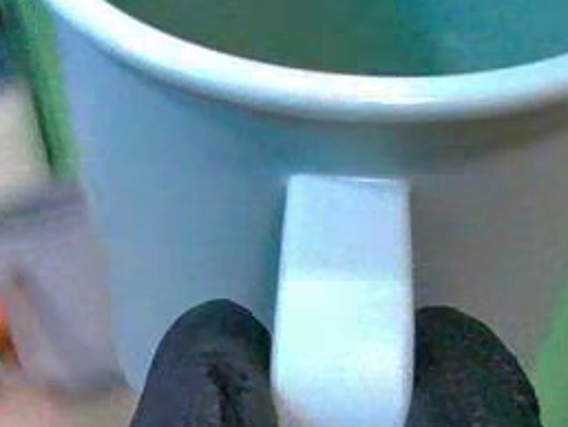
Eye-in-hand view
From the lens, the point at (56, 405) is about 40.8 cm away.
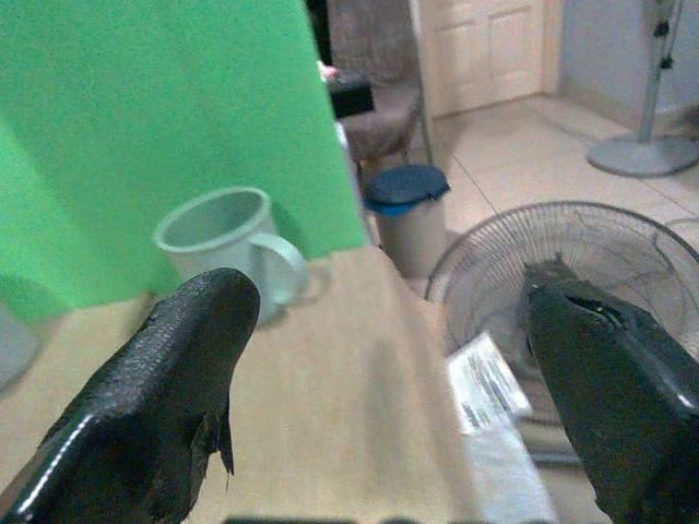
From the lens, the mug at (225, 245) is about 28.8 cm away.
